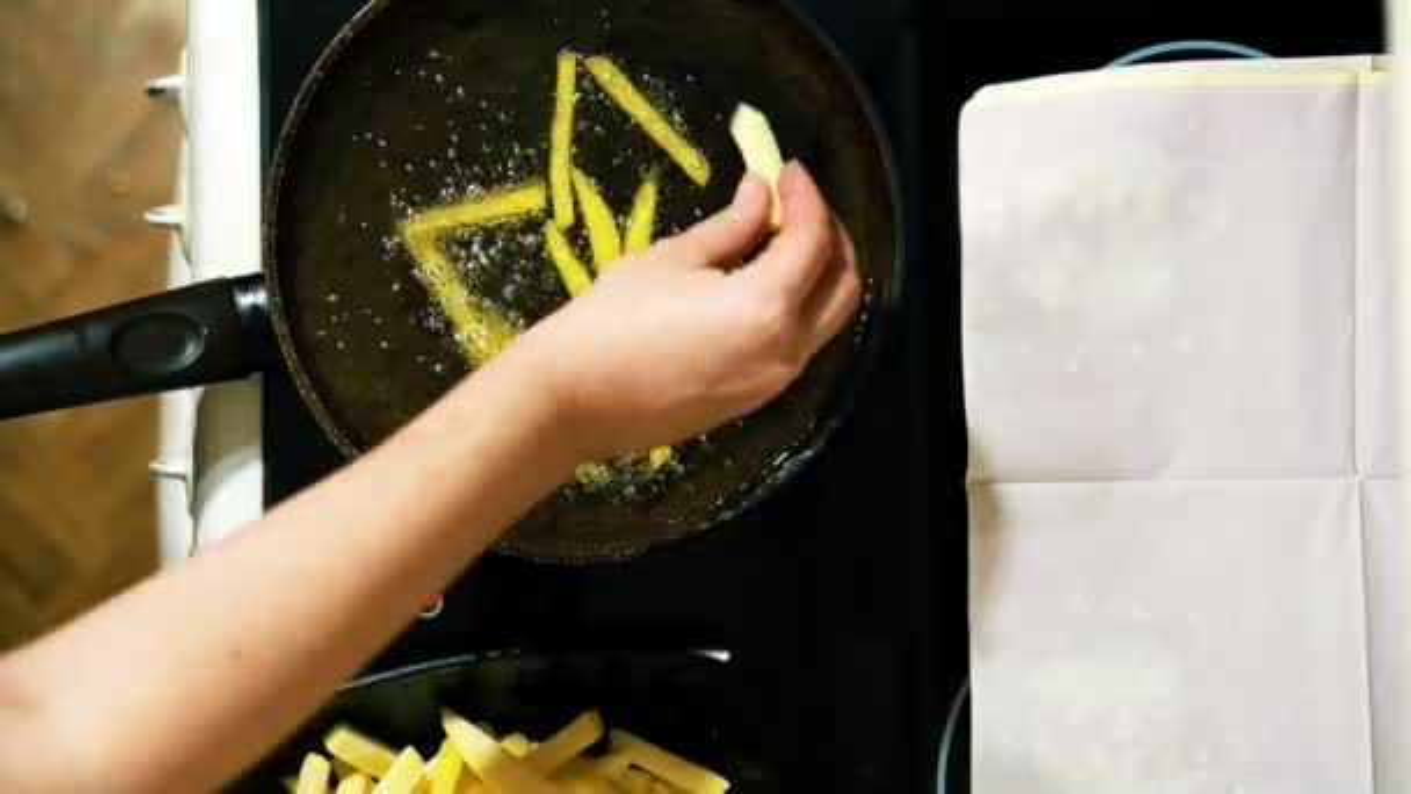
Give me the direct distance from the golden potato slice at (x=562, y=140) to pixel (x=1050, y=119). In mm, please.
214 mm
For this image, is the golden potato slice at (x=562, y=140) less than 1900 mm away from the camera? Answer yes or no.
yes
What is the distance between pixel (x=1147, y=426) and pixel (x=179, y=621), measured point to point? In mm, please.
444 mm
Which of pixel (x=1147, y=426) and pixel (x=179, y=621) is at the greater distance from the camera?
pixel (x=1147, y=426)
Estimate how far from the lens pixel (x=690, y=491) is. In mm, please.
855 mm
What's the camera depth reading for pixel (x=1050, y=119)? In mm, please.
892 mm
